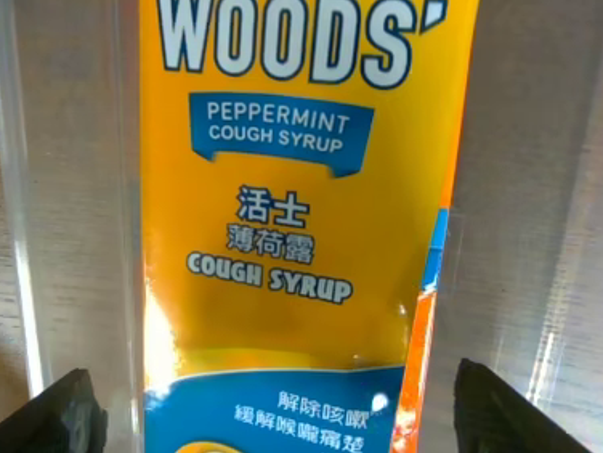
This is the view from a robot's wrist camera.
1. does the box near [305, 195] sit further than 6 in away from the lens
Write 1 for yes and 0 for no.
0
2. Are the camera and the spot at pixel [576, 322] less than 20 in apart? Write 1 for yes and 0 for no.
1
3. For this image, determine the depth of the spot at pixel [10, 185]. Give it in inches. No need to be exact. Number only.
8
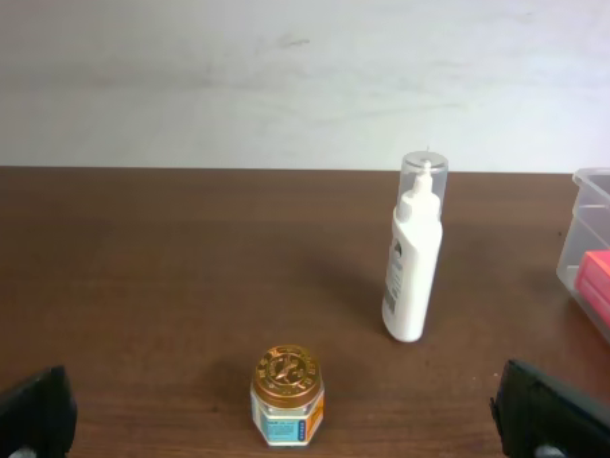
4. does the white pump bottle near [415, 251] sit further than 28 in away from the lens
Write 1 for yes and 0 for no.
0
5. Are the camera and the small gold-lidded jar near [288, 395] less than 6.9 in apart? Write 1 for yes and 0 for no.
0
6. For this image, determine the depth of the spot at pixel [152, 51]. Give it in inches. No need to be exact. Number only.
22
